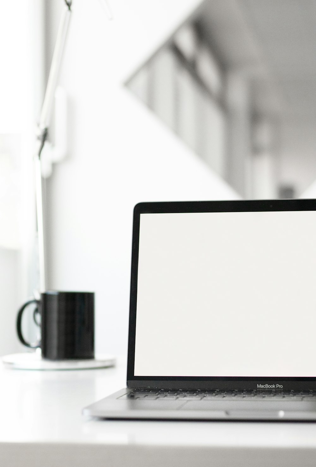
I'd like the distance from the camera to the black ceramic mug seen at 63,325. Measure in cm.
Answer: About 121.5 cm
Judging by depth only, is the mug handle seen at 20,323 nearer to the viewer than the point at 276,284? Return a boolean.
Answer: False
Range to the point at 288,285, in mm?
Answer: About 961 mm
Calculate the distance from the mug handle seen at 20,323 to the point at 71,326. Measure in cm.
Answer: About 11.3 cm
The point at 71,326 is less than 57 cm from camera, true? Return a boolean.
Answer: False
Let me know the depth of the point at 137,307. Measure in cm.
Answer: About 96.7 cm
